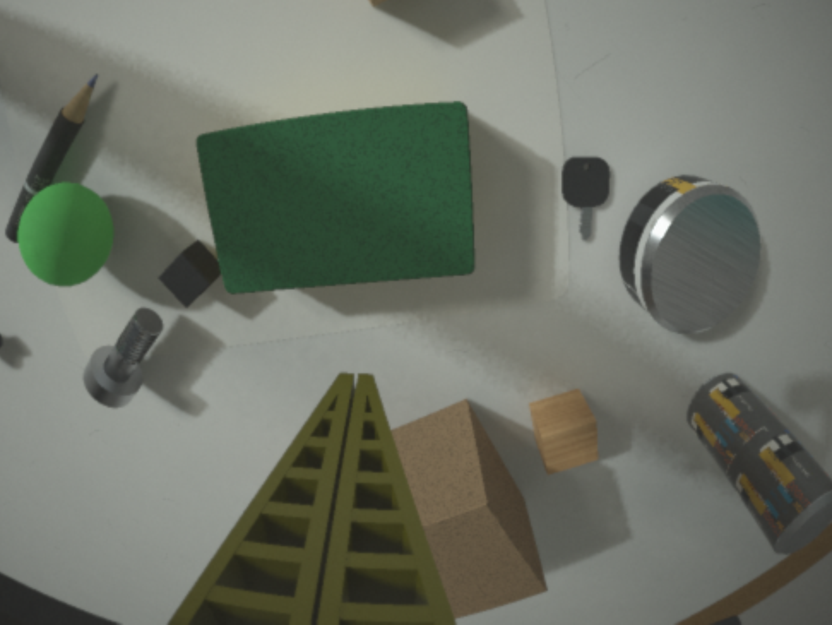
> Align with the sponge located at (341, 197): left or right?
Left for the sponge located at (341, 197).
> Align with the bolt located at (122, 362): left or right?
Left for the bolt located at (122, 362).
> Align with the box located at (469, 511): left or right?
Right for the box located at (469, 511).
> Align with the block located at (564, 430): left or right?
Right for the block located at (564, 430).
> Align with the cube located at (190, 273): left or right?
Left for the cube located at (190, 273).
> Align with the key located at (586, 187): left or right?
Right for the key located at (586, 187).
